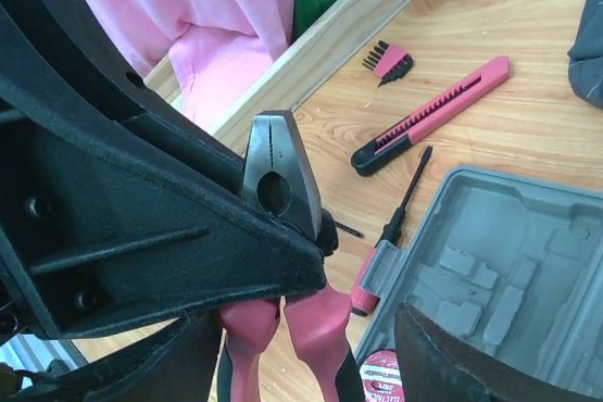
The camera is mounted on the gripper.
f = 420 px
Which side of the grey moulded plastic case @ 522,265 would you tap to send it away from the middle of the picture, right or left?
left
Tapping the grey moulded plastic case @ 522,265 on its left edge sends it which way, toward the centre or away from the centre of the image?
away from the centre
